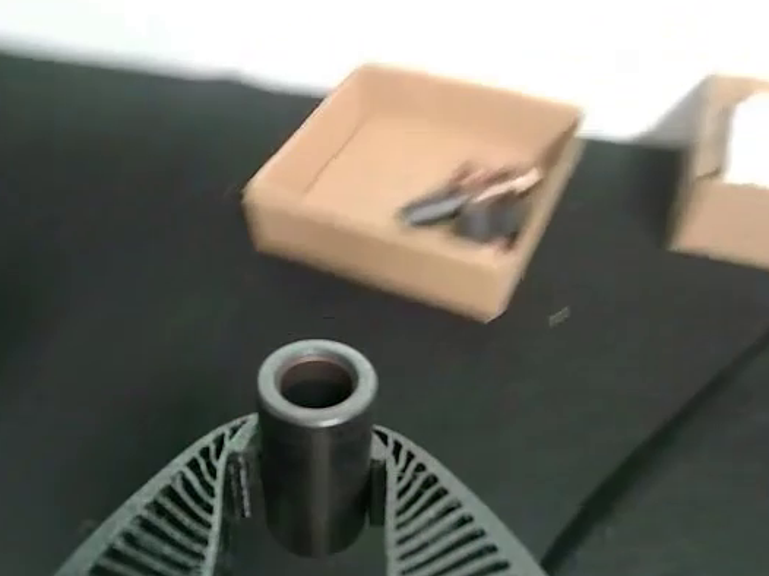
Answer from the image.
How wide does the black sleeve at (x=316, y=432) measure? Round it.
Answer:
Looks like 2 centimetres.
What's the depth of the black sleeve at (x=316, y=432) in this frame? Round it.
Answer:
10 centimetres.
